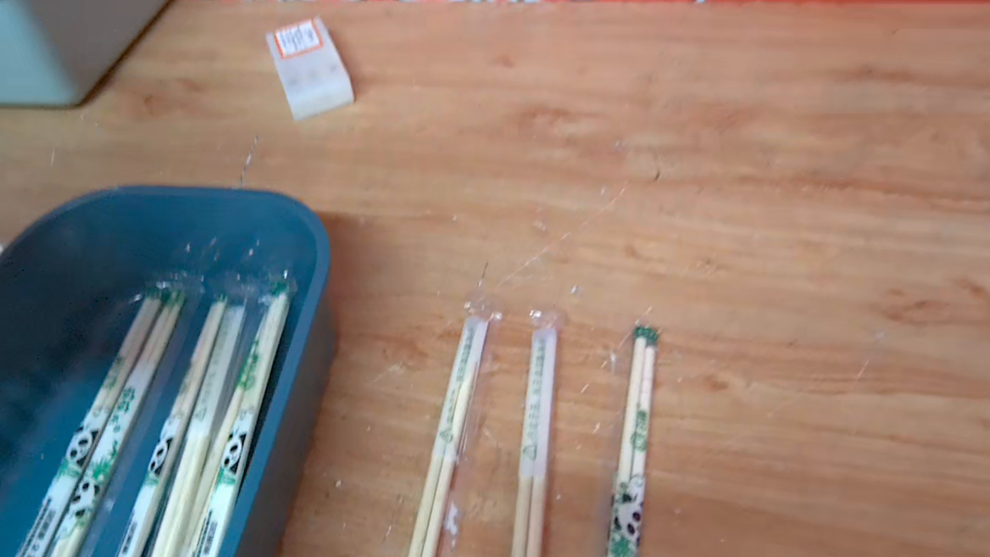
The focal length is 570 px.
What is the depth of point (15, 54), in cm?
42.3
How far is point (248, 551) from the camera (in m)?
0.201
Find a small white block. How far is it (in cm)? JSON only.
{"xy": [308, 64], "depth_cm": 44.6}
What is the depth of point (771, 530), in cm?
23.2
